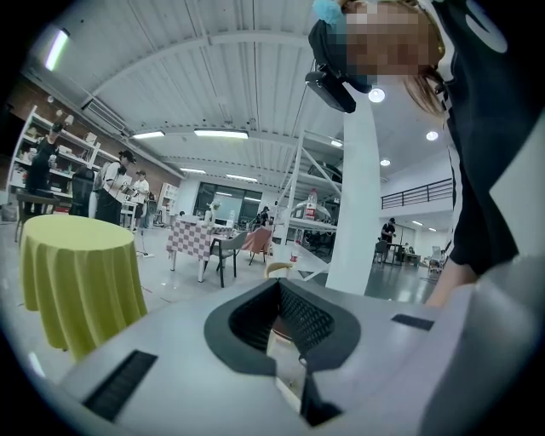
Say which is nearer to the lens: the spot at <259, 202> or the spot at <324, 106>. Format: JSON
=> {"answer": "spot at <324, 106>"}
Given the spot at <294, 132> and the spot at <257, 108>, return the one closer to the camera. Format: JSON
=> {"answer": "spot at <257, 108>"}
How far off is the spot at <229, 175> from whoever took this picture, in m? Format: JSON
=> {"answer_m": 4.63}
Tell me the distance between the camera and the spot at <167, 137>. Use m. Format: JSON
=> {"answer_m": 2.82}
